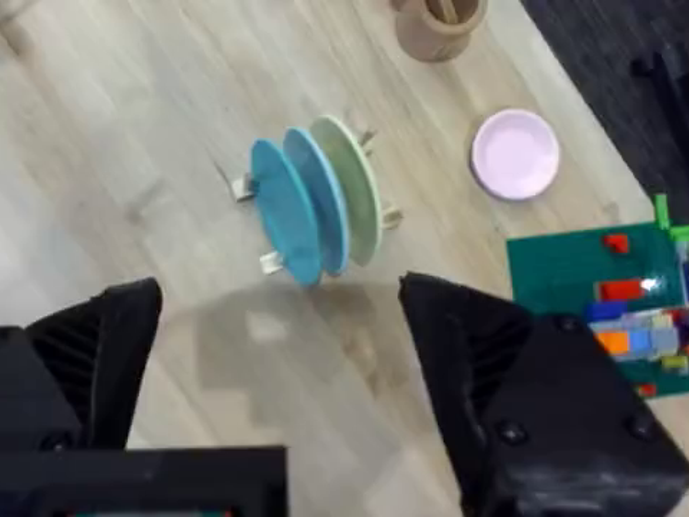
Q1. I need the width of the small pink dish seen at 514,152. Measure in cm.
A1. 8.2 centimeters

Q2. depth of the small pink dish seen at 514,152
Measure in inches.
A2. 18.4 inches

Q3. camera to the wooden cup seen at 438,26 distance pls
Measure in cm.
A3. 41.4 centimeters

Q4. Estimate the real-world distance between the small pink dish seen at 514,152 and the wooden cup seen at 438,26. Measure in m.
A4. 0.134 meters

